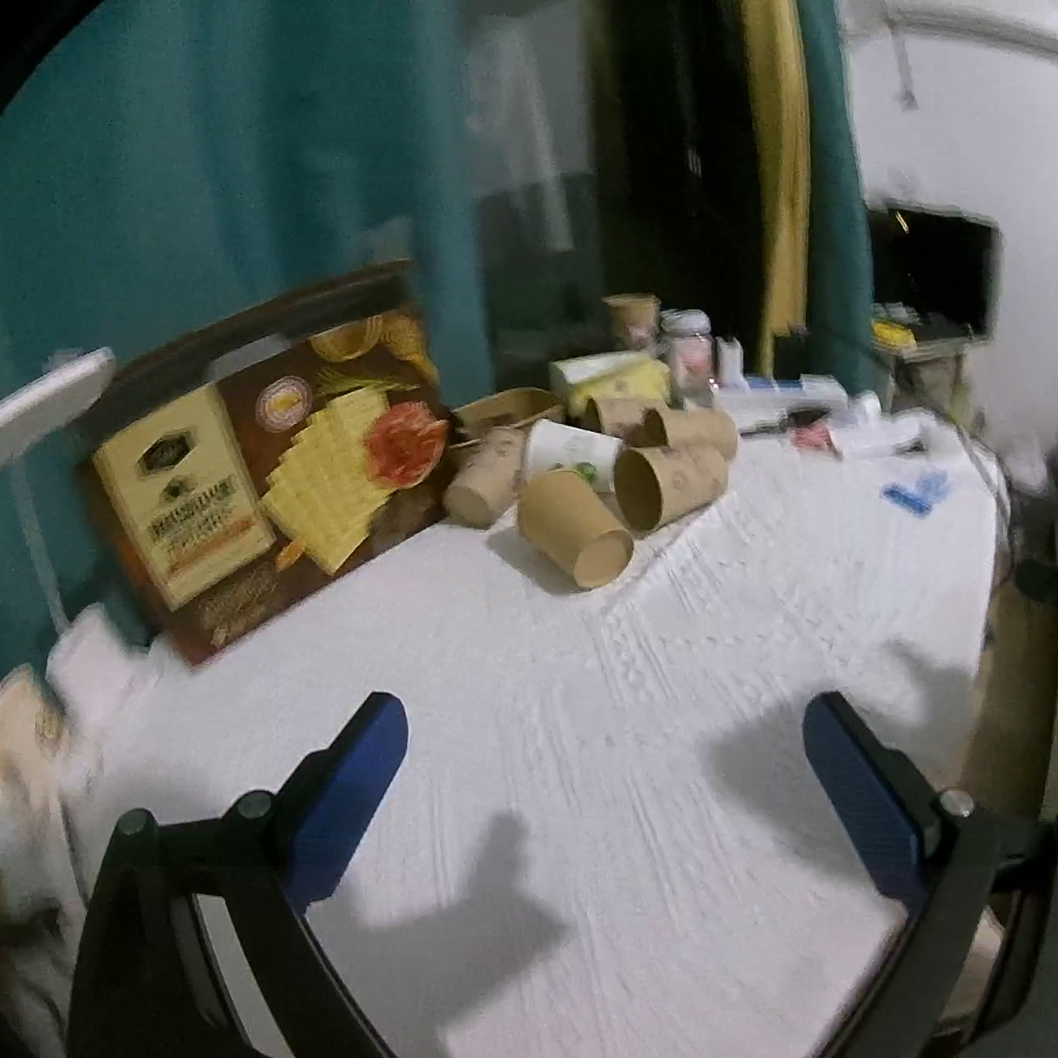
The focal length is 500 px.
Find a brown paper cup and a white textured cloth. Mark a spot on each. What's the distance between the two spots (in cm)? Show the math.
Brown paper cup: pixel (566, 519), depth: about 36.6 cm
White textured cloth: pixel (606, 854), depth: about 21.6 cm
Offset across the image: about 17.6 cm
Depth offset = 36.6 - 21.6 = 15.0 cm
Distance = sqrt(offset across the image^2 + depth offset^2) = sqrt(17.6^2 + 15.0^2) = 23.1 cm
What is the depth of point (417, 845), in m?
0.220
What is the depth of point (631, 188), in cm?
99.8
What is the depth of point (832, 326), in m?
0.966
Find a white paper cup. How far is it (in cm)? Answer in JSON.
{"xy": [557, 446], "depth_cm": 46.0}
